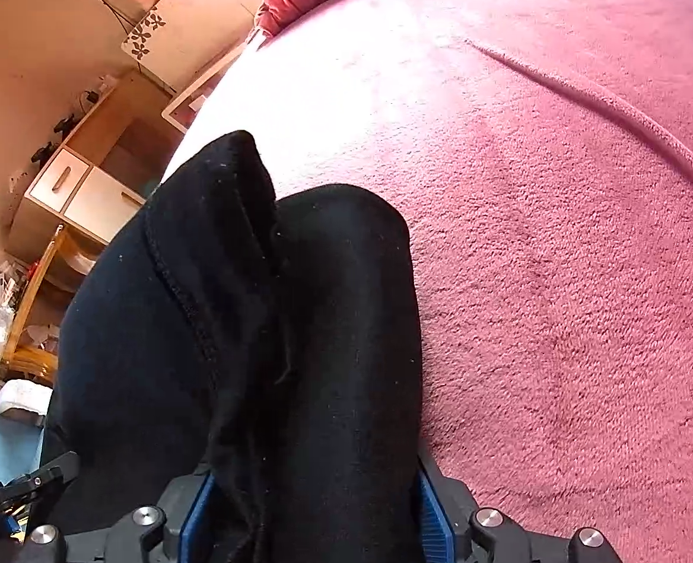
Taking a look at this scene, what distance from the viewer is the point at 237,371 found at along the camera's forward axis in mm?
91

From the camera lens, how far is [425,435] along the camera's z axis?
0.346 feet

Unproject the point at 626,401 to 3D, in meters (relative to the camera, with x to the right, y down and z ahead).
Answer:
(0.079, 0.028, 0.076)

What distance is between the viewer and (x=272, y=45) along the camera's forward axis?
59.6cm

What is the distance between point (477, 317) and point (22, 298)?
1326 mm

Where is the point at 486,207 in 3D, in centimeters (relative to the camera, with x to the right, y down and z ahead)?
(5.6, -3.1, 13.7)

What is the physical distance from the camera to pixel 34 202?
2.976 ft

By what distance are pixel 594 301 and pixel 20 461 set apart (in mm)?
1399

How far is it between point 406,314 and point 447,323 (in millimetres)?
23

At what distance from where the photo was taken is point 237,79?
0.595 m

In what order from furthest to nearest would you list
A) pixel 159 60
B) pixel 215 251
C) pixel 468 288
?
pixel 159 60 → pixel 468 288 → pixel 215 251

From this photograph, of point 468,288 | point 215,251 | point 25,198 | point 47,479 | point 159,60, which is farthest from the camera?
point 159,60

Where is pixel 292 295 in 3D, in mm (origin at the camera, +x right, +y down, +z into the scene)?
(-16, 4, 107)

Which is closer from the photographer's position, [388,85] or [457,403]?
[457,403]

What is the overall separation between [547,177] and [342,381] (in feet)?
0.374

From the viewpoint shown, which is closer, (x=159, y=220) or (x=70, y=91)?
(x=159, y=220)

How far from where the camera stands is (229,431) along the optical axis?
0.084 meters

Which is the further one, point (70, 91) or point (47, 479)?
point (70, 91)

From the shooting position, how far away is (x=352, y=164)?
0.203 m

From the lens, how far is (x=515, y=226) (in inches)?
4.94

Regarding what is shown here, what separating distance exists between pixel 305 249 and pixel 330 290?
0.70 inches

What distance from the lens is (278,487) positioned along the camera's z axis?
0.079 metres

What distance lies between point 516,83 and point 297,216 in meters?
0.150
